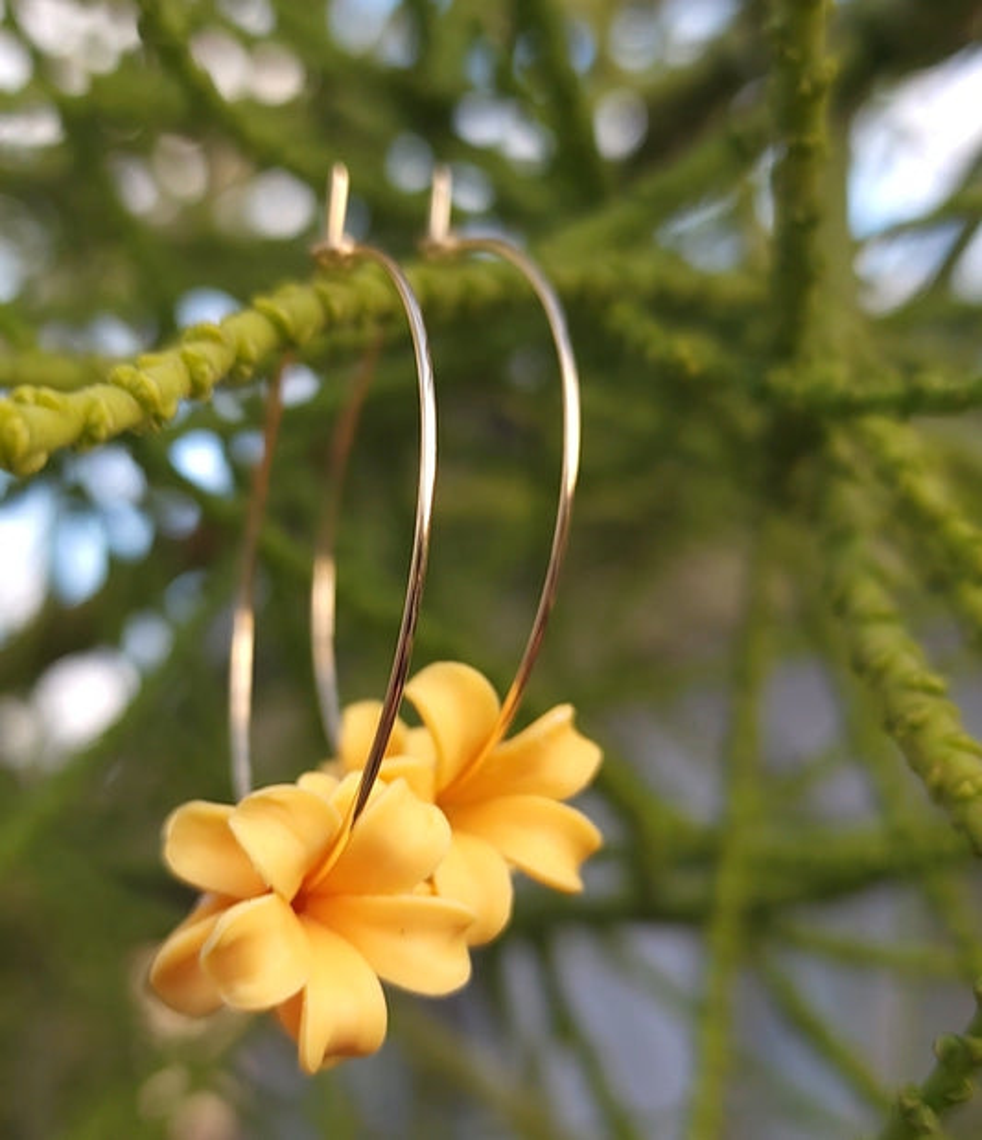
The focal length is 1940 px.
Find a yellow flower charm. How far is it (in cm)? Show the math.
Location: (312, 912)
Opposite edges: (164, 942), (470, 912)
Size in pixels = sqrt((470 - 164)**2 + (942 - 912)**2) = 307 px
Physical size ~ 1.4 cm
Distance from the camera = focal length * physical size / size in pixels = 1940 * 1.4 / 307 = 8.8 cm
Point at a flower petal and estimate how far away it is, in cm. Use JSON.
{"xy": [404, 938], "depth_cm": 8.8}
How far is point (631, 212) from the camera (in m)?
0.130
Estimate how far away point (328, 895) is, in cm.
9.0
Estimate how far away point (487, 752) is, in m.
0.096
